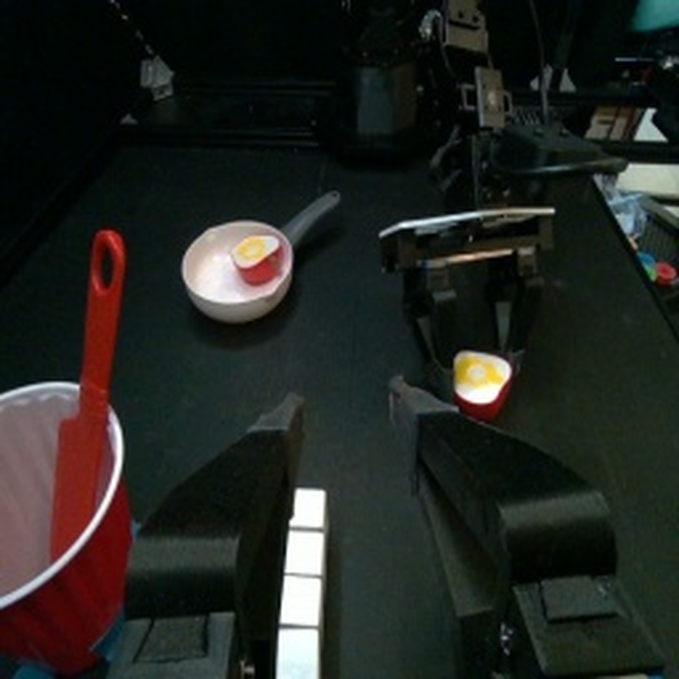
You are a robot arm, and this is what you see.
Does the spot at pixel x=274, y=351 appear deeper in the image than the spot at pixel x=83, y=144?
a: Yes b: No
b
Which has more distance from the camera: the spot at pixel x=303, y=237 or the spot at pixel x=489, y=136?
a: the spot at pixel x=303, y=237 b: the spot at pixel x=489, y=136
a
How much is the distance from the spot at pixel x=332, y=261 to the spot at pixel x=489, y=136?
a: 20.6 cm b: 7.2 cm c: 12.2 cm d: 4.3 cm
a
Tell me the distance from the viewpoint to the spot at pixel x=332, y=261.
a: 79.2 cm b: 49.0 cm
b
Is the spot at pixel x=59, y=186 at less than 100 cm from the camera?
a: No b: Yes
b
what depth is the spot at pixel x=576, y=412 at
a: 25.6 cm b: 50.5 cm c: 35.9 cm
c
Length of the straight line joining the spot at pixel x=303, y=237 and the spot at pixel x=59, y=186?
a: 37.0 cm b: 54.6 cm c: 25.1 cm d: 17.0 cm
a
